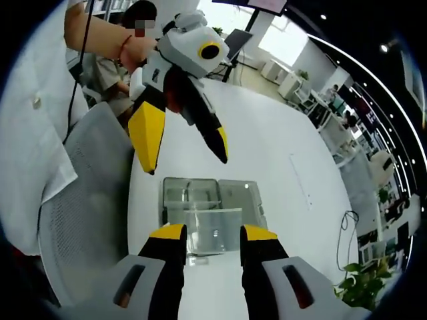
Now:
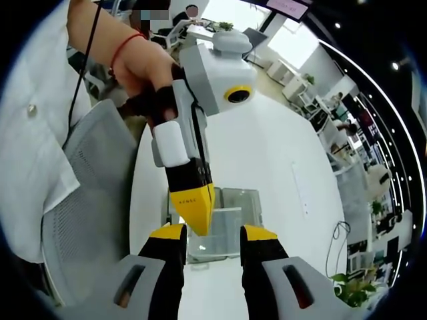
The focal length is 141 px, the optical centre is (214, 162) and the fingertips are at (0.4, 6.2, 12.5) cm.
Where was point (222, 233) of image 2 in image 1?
[222, 230]
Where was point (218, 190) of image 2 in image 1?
[214, 182]
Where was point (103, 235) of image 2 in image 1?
[100, 233]
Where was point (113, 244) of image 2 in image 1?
[112, 244]
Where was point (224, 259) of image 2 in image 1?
[224, 253]
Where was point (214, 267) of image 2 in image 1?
[214, 262]
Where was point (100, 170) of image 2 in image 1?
[98, 169]
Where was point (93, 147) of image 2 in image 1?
[91, 145]
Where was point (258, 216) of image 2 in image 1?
[258, 207]
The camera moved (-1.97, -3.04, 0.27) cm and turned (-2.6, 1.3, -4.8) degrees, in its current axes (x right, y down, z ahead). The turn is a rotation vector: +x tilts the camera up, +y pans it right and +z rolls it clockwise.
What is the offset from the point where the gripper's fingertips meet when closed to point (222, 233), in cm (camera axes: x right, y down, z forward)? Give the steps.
In image 1: (222, 230)
Lens distortion: too large to triangulate
Estimated depth ≈ 27.2 cm
Right of the camera ≈ 1.8 cm
Down from the camera ≈ 15.0 cm
Offset = (right, down, depth) - fingertips = (1.8, 15.0, 27.2) - (0.4, 6.2, 12.5) = (1.4, 8.8, 14.7) cm
If I closed now, would that point be between the fingertips? no
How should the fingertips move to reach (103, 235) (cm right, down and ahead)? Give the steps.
In image 1: (100, 233)
Lens distortion: too large to triangulate
Estimated depth ≈ 17.1 cm
Right of the camera ≈ -20.2 cm
Down from the camera ≈ 13.2 cm
Offset = (right, down, depth) - fingertips = (-20.2, 13.2, 17.1) - (0.4, 6.2, 12.5) = (-20.6, 7.0, 4.6) cm
If I closed now, would that point be between the fingertips? no
